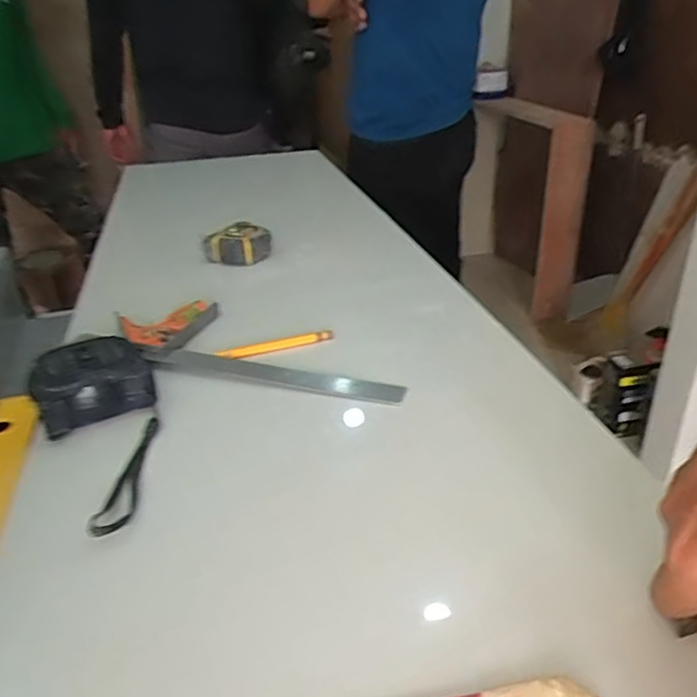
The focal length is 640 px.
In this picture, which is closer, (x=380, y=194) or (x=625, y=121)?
(x=380, y=194)

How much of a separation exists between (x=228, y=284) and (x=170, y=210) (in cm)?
43.6

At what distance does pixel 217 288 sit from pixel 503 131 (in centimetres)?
216.5

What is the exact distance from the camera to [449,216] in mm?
1651

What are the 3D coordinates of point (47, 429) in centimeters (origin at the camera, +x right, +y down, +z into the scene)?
(-20.9, 5.6, 44.4)

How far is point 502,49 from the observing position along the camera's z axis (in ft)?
8.49

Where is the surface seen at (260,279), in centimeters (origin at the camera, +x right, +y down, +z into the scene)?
(-9.8, -7.6, 71.2)

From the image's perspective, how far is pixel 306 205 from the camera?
966 mm

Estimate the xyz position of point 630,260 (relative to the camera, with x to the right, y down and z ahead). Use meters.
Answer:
(0.992, -0.309, 2.250)

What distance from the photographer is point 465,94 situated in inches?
58.36

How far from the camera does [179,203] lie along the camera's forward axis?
3.676 ft

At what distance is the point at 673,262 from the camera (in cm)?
190.9

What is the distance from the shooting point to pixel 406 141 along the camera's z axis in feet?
4.58

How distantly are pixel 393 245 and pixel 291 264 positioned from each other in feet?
0.39

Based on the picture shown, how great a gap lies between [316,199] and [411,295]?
1.331 feet

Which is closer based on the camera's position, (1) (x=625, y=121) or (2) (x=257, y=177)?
(2) (x=257, y=177)

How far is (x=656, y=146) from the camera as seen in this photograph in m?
2.08

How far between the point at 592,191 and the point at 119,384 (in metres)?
2.11

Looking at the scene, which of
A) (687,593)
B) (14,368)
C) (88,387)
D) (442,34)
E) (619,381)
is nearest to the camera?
(687,593)

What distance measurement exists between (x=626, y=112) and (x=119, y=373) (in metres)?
2.04

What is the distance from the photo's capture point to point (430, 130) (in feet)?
4.62

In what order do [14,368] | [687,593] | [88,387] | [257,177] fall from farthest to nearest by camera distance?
[257,177]
[14,368]
[88,387]
[687,593]
